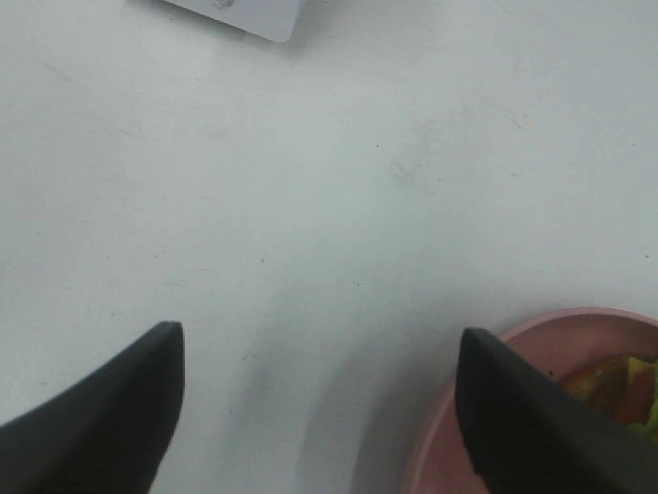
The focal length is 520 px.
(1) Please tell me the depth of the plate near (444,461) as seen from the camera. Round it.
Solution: Approximately 0.22 m.
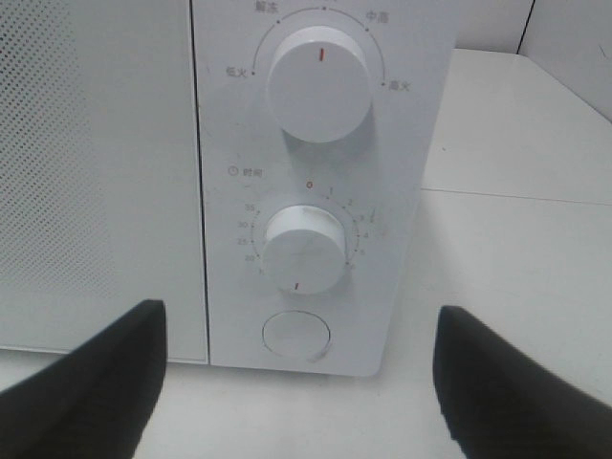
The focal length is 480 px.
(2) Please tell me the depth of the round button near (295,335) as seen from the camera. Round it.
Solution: Approximately 0.25 m.
